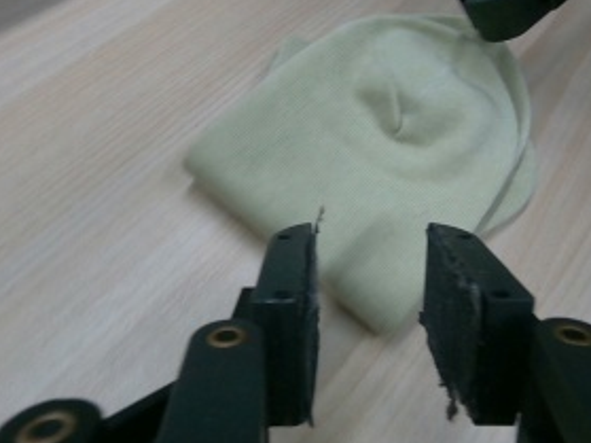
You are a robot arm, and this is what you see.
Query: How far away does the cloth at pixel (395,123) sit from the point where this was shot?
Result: 150mm, roughly.
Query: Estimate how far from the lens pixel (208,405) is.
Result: I'd say 53mm.
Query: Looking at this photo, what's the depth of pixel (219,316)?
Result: Around 132mm.
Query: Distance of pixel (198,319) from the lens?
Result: 129mm from the camera.
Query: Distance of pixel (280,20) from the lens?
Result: 185mm or so.
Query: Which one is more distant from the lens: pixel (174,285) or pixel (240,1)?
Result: Probably pixel (240,1).
